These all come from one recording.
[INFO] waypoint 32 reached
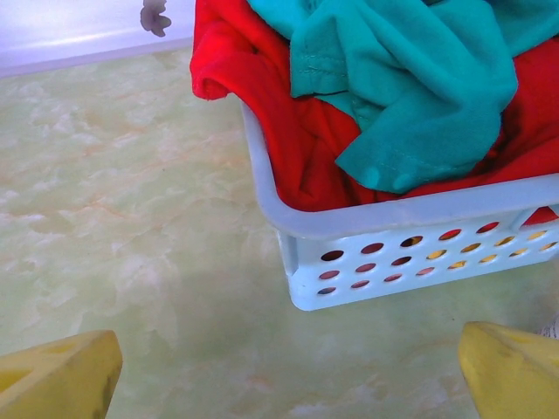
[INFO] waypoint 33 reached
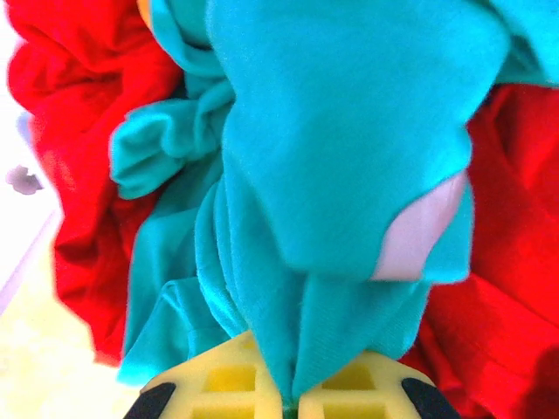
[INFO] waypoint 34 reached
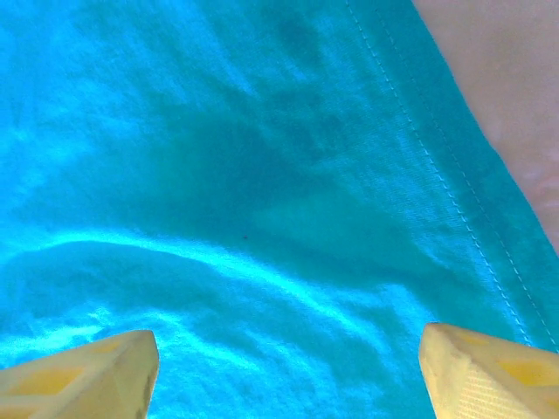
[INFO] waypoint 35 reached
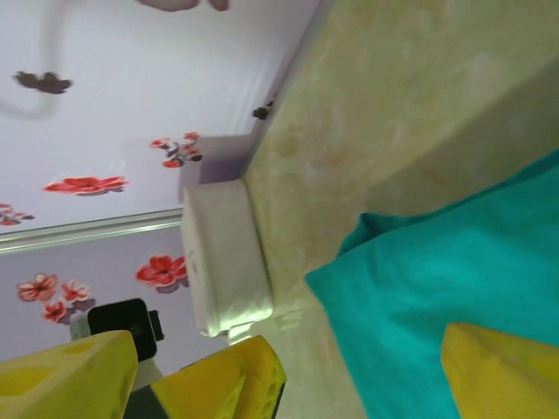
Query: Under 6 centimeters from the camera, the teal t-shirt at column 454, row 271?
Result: no
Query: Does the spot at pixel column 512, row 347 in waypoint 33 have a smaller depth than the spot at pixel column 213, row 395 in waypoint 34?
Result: yes
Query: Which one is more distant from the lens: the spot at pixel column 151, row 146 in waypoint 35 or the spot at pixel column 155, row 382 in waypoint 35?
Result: spot at pixel column 151, row 146 in waypoint 35
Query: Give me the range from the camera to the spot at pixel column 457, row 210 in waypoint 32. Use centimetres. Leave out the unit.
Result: 9.5
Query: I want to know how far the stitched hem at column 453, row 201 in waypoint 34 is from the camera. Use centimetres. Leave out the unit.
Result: 10.5
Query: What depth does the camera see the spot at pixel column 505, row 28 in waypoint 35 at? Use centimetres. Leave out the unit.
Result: 13.4
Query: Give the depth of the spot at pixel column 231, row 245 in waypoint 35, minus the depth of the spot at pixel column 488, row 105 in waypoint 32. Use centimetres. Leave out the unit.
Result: 36.9
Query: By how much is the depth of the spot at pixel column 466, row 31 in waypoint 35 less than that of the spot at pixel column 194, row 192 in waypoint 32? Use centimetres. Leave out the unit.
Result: 7.2
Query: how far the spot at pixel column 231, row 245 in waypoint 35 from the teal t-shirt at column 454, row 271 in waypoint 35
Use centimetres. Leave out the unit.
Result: 38.4
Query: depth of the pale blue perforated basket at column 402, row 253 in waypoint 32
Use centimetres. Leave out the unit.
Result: 12.8
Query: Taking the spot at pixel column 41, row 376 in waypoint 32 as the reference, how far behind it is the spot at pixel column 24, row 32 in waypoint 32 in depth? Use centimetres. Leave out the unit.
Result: 28.5
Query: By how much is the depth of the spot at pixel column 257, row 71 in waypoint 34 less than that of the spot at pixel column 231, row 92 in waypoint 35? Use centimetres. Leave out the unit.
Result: 27.0
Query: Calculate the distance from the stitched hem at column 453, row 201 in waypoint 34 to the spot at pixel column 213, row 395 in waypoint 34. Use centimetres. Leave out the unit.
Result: 12.7
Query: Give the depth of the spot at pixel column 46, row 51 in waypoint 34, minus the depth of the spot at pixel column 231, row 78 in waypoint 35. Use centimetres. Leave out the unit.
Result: -22.6
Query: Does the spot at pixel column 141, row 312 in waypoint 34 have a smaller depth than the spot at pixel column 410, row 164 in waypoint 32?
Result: no
